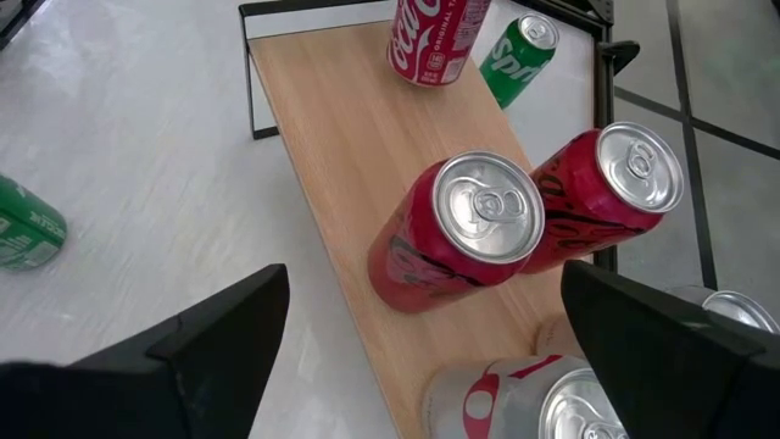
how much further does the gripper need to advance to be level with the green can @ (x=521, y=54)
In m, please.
0.397 m from the fingertips.
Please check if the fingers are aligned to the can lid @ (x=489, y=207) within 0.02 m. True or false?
False
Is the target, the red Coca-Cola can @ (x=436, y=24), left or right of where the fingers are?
It's right for the red Coca-Cola can @ (x=436, y=24).
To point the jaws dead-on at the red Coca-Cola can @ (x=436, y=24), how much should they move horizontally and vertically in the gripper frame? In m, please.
It's 0.026 m to the right and 0.087 m up.
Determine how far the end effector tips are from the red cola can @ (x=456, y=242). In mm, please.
Looks like 58 mm.
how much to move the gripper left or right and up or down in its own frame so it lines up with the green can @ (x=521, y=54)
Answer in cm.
The in-plane displacement from the gripper axis to the green can @ (x=521, y=54) amounts to 14.4 cm to the right and 7.4 cm up.
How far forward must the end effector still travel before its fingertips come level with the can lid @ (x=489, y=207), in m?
Something like 0.069 m.
